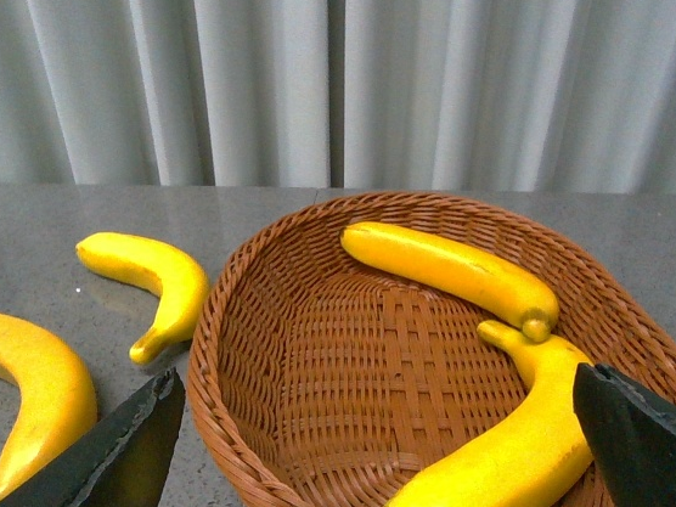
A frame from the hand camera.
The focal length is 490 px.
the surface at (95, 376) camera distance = 327 millimetres
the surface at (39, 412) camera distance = 253 millimetres
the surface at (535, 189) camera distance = 656 millimetres
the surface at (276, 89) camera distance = 635 millimetres
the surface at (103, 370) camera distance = 332 millimetres
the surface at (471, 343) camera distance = 345 millimetres
